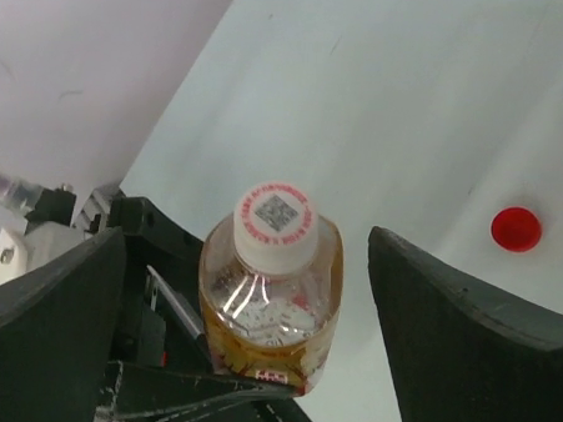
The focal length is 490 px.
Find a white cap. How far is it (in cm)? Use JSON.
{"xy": [275, 219], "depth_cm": 16.8}
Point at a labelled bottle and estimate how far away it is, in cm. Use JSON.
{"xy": [272, 259], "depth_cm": 16.9}
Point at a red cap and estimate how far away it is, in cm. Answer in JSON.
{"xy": [516, 230], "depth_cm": 35.5}
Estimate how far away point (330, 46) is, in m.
0.556
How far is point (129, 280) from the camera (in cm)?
24.9
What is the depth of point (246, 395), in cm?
25.4
